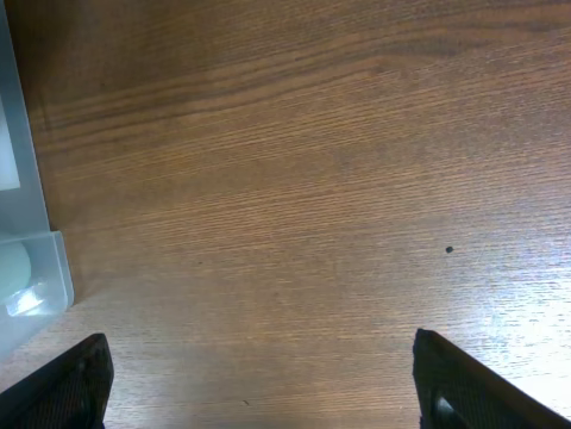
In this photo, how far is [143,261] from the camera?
0.305 m

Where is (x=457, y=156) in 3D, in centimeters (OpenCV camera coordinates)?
(11.0, -3.7, 25.8)

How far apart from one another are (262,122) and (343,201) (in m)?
0.080

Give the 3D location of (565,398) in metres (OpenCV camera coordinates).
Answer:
(0.187, 0.124, 0.274)

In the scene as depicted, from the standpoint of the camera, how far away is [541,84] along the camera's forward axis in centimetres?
24.5

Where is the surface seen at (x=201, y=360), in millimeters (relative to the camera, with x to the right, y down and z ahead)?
(-69, 120, 313)

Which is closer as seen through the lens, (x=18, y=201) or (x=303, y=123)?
(x=303, y=123)

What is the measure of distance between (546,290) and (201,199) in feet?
0.794

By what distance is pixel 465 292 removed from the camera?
10.72 inches

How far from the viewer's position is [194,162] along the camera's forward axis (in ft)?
0.934

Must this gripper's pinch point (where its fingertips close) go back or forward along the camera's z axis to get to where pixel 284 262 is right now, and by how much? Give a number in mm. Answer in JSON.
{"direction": "forward", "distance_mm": 193}

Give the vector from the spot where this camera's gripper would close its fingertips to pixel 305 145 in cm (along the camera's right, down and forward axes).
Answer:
(2.1, -8.2, 17.7)

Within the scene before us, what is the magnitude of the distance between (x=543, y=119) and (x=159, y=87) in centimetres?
25.4

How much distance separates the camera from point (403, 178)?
10.44 inches

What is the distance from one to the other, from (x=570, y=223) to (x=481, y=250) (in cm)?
5.3

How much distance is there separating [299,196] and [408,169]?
7.5 cm

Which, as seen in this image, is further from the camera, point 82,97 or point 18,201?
point 18,201

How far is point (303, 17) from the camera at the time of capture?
257mm

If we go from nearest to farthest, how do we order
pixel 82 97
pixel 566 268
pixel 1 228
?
pixel 566 268 → pixel 82 97 → pixel 1 228

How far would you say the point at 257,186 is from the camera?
0.281 metres

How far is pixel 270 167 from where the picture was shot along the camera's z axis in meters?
0.277

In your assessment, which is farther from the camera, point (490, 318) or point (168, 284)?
point (168, 284)

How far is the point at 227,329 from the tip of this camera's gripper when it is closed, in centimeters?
22.1

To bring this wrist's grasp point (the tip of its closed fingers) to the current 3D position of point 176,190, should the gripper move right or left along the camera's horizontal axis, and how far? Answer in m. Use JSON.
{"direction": "left", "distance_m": 0.076}

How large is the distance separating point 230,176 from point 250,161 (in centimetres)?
1.9

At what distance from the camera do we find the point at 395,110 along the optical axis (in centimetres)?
25.9

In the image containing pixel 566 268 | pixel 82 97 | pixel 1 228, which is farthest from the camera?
pixel 1 228
